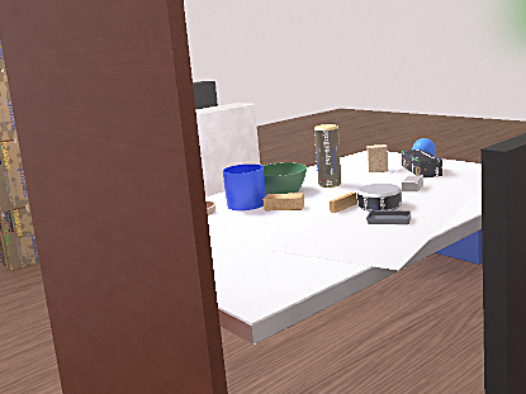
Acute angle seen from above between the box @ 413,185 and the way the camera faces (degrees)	29
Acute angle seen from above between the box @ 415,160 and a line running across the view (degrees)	84
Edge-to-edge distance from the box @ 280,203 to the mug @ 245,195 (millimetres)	8
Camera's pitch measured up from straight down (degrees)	74
